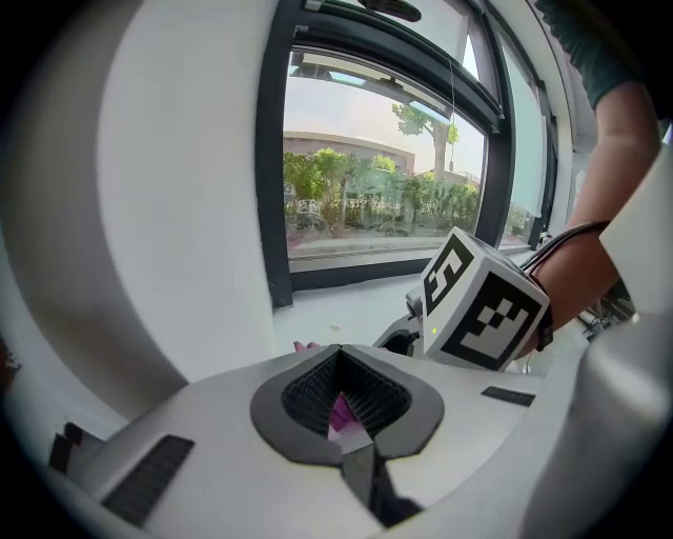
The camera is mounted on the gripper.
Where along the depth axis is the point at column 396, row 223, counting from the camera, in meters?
0.500 m.
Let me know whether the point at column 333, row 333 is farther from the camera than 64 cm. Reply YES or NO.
NO.
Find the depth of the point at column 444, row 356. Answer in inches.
2.8 in.
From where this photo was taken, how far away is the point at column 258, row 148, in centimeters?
18.8 cm.
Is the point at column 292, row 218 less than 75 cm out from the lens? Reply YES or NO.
YES.
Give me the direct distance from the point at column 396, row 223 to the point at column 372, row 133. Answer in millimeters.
284 mm.
